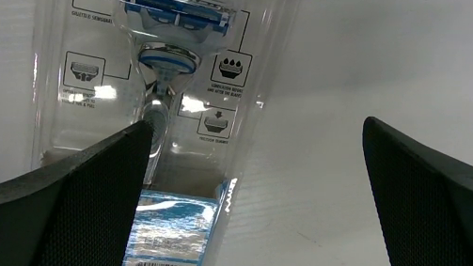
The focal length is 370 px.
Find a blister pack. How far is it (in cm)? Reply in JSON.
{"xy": [166, 7], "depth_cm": 14.5}
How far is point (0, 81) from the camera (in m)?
0.158
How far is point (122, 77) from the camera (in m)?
0.164
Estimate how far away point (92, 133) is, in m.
0.172
